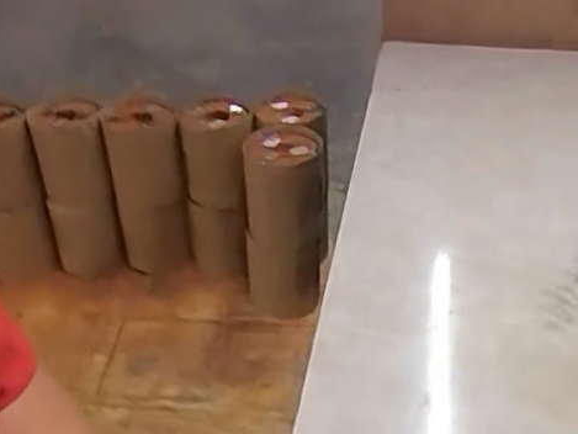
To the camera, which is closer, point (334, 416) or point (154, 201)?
point (334, 416)

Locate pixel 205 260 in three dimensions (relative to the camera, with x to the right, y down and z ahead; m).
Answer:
(-0.107, 0.056, 0.982)

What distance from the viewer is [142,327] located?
920 mm

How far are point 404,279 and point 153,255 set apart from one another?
492mm

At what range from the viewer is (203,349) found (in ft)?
2.91

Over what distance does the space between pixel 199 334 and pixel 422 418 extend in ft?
1.58

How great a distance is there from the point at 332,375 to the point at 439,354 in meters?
0.08

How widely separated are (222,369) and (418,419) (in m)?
0.42

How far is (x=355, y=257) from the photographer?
0.58 meters

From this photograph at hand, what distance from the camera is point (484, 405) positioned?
47.6 centimetres

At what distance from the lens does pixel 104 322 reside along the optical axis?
0.93 metres

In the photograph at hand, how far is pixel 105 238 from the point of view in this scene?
98.1cm

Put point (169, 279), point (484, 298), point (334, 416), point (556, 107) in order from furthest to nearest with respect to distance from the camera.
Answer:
point (169, 279) > point (556, 107) > point (484, 298) > point (334, 416)

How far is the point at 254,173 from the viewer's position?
0.83 m

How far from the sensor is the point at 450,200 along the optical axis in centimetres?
64.9

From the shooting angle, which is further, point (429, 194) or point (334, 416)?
point (429, 194)

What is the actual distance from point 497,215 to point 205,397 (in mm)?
385

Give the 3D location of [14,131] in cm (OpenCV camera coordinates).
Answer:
(-32.1, -10.0, 90.6)

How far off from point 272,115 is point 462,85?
22.0 cm

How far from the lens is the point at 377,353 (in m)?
0.51

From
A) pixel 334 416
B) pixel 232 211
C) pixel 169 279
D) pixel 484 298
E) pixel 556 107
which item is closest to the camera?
pixel 334 416

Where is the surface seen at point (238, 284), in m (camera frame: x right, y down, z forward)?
(-0.064, 0.085, 0.974)
